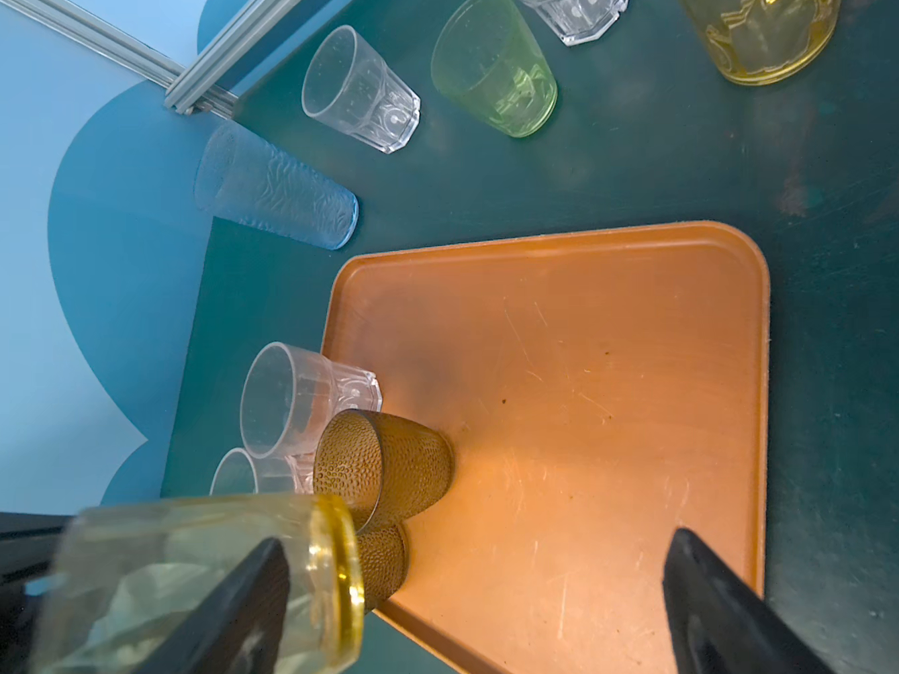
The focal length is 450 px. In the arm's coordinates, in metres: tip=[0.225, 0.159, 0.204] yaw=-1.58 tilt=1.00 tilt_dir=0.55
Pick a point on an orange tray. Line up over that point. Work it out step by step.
Orange tray: pixel (579, 352)
Where the gripper would land: (693, 500)
Gap right in the image ≈ -0.056 m
Gap up in the image ≈ 0.081 m
Image right, in the arm's axes = (cos(yaw), sin(yaw)) = (cos(-1.58), sin(-1.58)) = (-0.009, -1.000)
Image up, in the arm's axes = (-sin(yaw), cos(yaw)) = (1.000, -0.009)
Move = gap right × image right + gap up × image up = -0.056 × (-0.009, -1.000) + 0.081 × (1.000, -0.009) = (0.082, 0.055) m
Goal = tip + move = (0.225, 0.159) + (0.082, 0.055) = (0.307, 0.214) m
Length of the move = √(0.082² + 0.055²) = 0.099 m
Lined up before the move (within 0.02 m)? 0.099 ≥ 0.02, so no
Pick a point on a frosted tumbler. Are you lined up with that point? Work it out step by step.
Frosted tumbler: pixel (256, 186)
Where the gripper would land: (693, 500)
Gap right in the image ≈ -0.298 m
Gap up in the image ≈ 0.236 m
Image right, in the arm's axes = (cos(yaw), sin(yaw)) = (cos(-1.58), sin(-1.58)) = (-0.009, -1.000)
Image up, in the arm's axes = (-sin(yaw), cos(yaw)) = (1.000, -0.009)
Move = gap right × image right + gap up × image up = -0.298 × (-0.009, -1.000) + 0.236 × (1.000, -0.009) = (0.239, 0.296) m
Goal = tip + move = (0.225, 0.159) + (0.239, 0.296) = (0.464, 0.455) m
Length of the move = √(0.239² + 0.296²) = 0.380 m
Lined up (within 0.02 m)? 0.380 ≥ 0.02, so no
